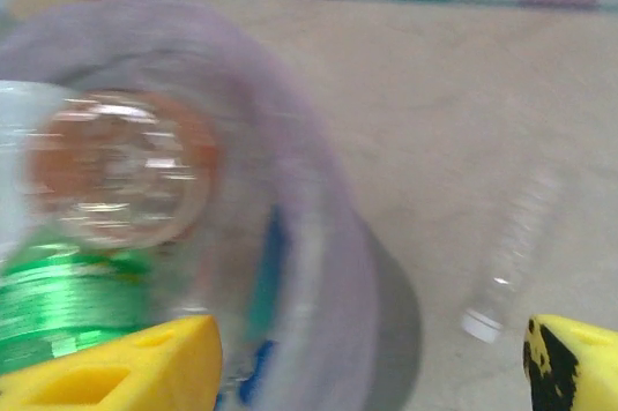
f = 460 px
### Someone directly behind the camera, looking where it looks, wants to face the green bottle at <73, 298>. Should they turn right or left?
Left.

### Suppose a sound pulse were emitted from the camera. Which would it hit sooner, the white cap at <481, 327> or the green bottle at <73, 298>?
The green bottle.

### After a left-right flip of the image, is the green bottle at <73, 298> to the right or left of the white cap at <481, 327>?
Right.

